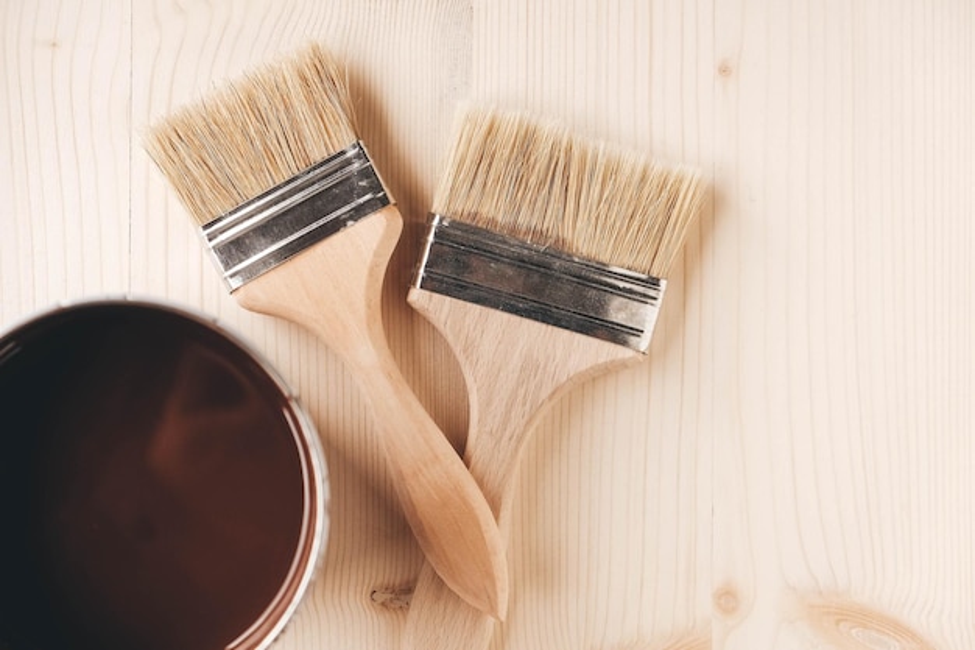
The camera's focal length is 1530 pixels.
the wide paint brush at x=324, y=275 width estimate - 3 inches
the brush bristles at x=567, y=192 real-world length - 4 inches
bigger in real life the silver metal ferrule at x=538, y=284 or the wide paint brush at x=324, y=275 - the wide paint brush
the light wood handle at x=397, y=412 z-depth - 24 inches
